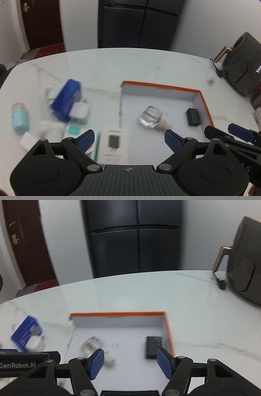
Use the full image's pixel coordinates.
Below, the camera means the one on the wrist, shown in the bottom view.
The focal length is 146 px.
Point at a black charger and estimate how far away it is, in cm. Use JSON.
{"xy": [151, 347], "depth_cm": 28.3}
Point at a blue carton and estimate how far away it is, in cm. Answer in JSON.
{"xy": [25, 334], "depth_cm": 29.2}
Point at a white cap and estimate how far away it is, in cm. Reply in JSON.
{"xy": [109, 360], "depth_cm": 27.5}
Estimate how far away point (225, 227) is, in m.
0.64
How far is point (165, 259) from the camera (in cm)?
130.7
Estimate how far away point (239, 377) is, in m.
0.06
